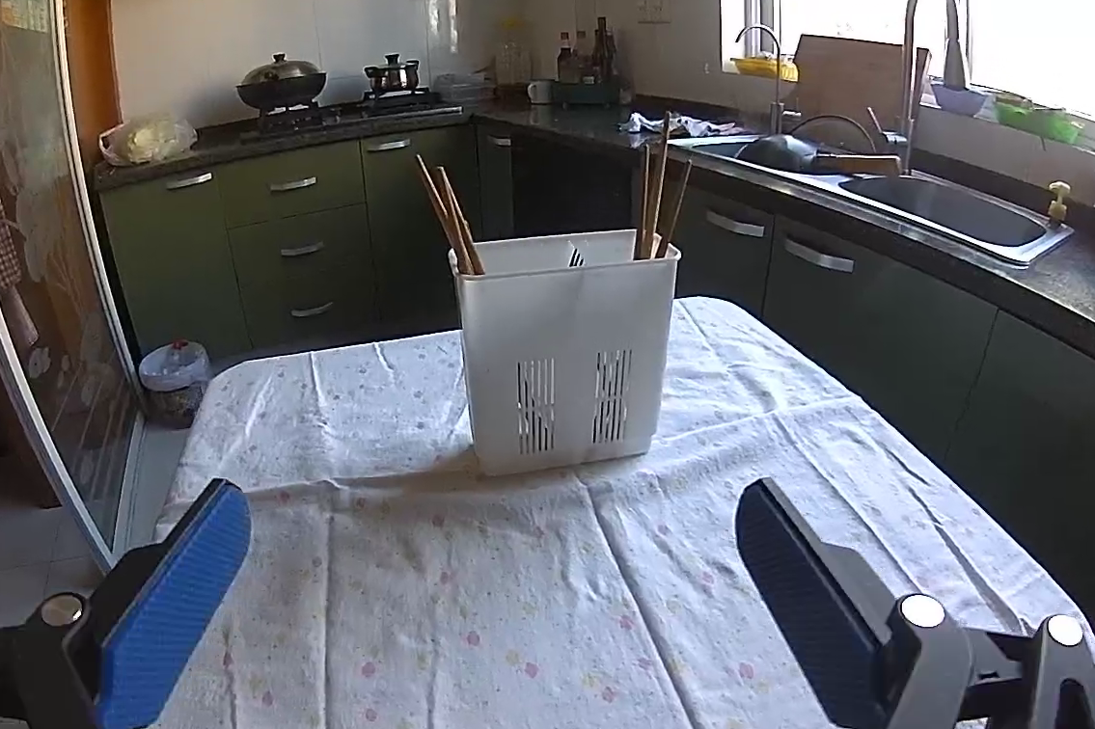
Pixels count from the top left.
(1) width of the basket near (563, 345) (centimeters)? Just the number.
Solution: 13.5
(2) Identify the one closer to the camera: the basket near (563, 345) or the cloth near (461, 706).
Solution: cloth
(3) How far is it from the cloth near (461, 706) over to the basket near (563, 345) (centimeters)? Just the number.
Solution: 22.4
